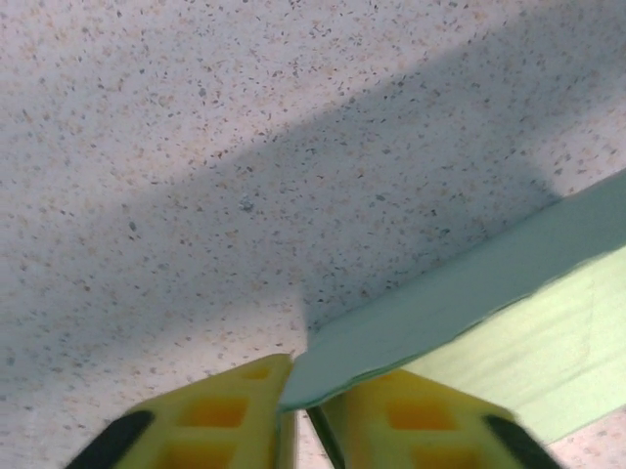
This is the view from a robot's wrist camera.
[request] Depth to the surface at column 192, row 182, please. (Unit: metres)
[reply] 0.211 meters
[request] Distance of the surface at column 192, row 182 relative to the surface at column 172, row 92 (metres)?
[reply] 0.056 meters
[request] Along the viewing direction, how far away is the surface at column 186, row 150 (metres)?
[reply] 0.213 meters
